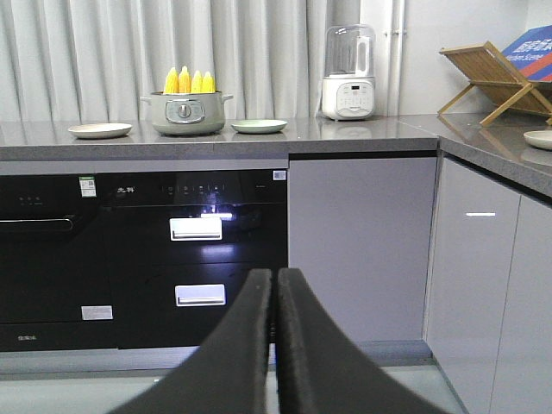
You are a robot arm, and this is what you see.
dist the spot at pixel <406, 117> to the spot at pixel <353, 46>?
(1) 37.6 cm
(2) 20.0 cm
1
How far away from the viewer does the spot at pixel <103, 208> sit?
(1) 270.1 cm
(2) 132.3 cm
2
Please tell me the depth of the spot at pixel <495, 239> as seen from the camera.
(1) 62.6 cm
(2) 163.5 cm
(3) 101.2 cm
3
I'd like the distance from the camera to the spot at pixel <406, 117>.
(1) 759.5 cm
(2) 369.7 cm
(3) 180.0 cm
3
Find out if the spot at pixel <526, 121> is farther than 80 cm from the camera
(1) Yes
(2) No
1
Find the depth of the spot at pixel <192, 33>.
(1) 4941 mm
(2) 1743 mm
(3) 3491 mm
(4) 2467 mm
2
